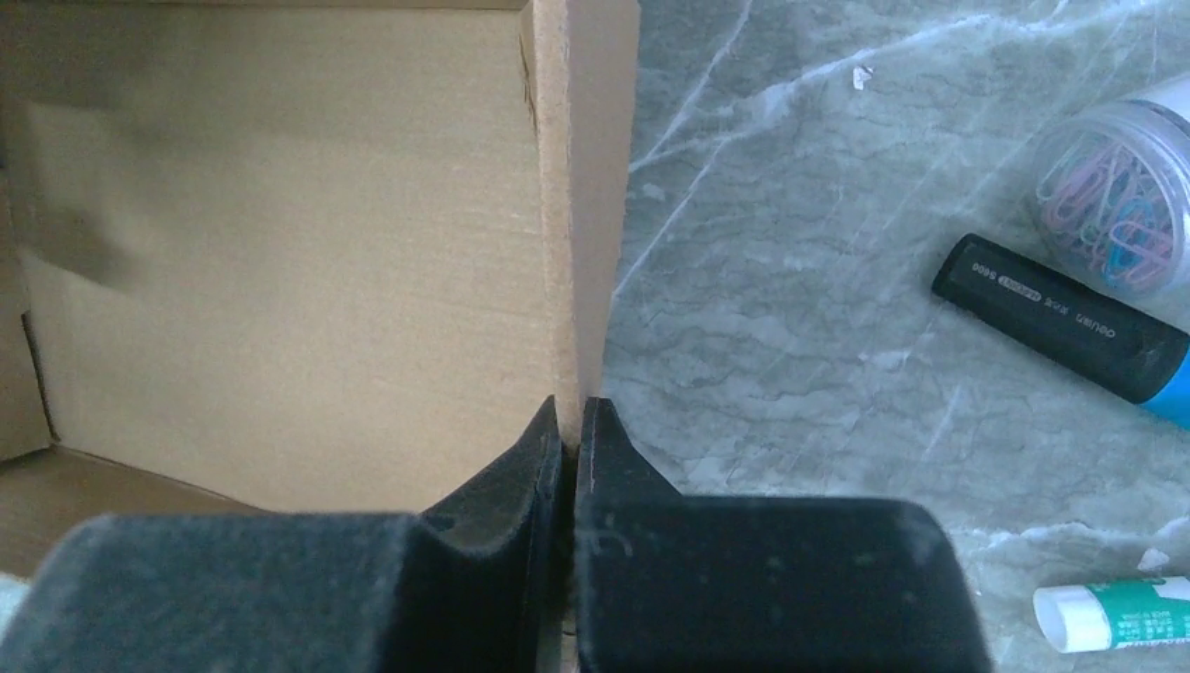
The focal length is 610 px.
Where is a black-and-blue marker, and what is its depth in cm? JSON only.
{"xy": [1109, 342], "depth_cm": 19.5}
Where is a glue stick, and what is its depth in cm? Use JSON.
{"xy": [1113, 616], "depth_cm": 19.0}
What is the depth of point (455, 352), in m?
0.181
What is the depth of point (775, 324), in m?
0.225
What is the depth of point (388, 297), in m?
0.183
